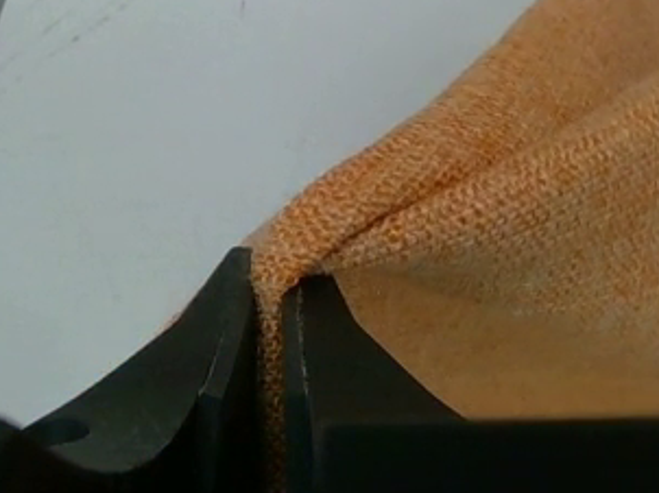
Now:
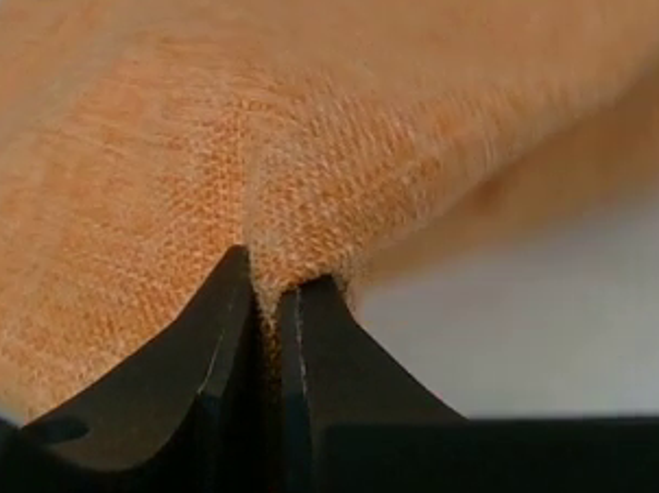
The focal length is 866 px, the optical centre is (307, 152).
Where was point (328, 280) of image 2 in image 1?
on the gripper
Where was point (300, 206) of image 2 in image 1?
moved
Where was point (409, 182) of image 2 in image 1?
moved
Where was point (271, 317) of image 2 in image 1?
on the gripper
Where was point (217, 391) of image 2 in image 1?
on the gripper
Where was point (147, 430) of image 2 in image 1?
on the gripper
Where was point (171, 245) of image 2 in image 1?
out of view
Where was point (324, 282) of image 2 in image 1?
on the gripper
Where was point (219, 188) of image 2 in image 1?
out of view
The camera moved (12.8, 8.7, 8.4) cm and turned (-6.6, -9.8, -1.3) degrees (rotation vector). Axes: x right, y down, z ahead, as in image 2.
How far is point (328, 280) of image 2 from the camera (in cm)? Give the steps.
In image 1: it moves with the camera, so can't triangulate
Estimated depth ≈ 12.3 cm
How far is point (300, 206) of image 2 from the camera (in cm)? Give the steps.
In image 1: it moved, so can't triangulate
Estimated depth ≈ 13.0 cm
